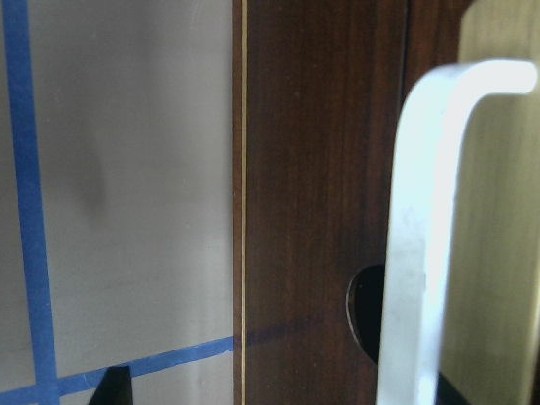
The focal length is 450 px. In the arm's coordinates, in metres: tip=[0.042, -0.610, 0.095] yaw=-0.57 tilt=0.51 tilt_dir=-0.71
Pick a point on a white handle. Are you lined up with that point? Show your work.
White handle: at (439, 105)
Spot straight below the gripper: (167, 290)
Offset right in the image ≈ 0.009 m
Offset up in the image ≈ 0.090 m
Image right, in the arm's axes = (cos(yaw), sin(yaw)) = (cos(-0.57), sin(-0.57)) = (0.842, -0.540)
Image up, in the arm's axes = (-sin(yaw), cos(yaw)) = (0.540, 0.842)
Move = offset right × image right + offset up × image up = 0.009 × (0.842, -0.540) + 0.090 × (0.540, 0.842) = (0.056, 0.071) m
New position = tip + move = (0.042, -0.610) + (0.056, 0.071) = (0.098, -0.539) m
Distance to move = √(0.056² + 0.071²) = 0.090 m
Lined up (within 0.02 m)? 0.090 ≥ 0.02, so no
